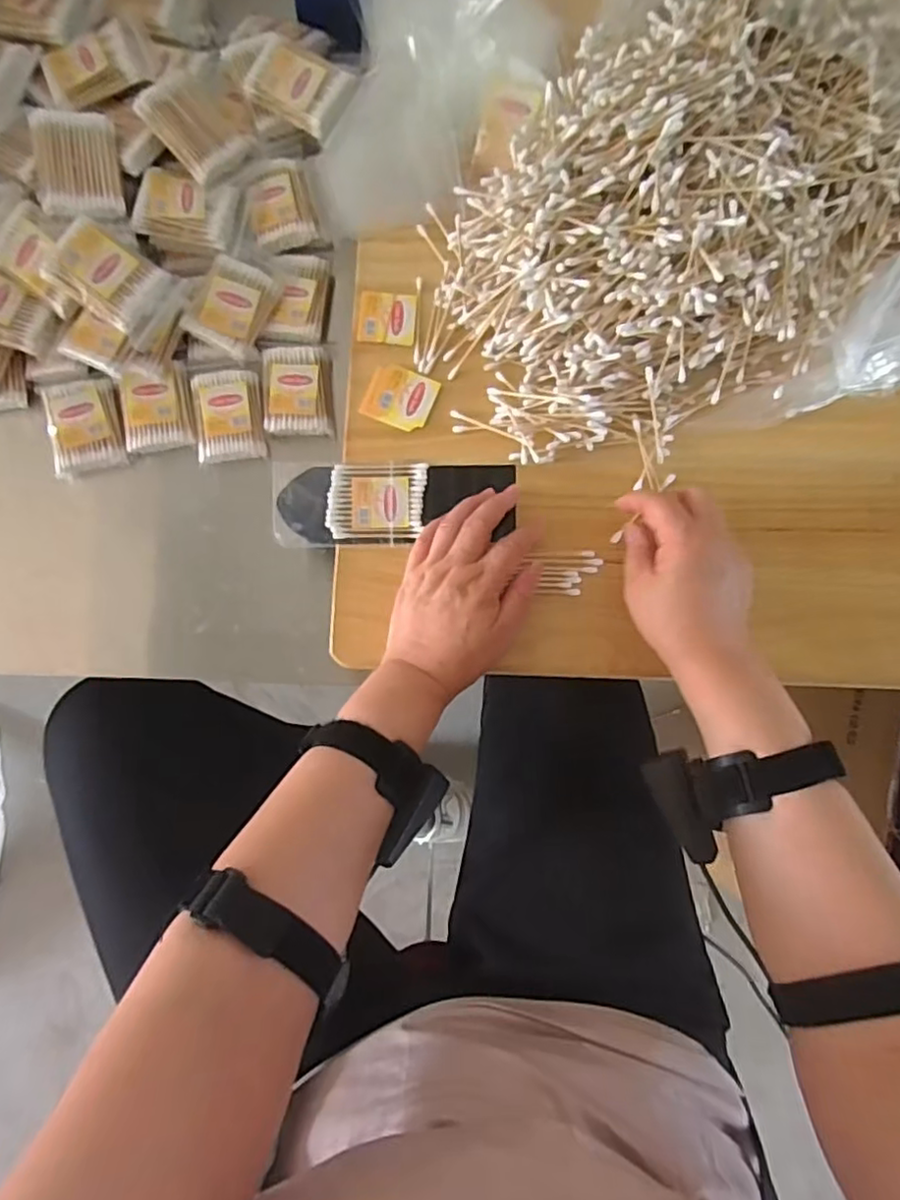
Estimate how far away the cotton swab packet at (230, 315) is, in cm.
52.5
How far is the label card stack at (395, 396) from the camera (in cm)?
49.5
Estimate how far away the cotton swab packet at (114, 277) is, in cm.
49.1
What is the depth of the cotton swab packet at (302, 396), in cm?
54.1
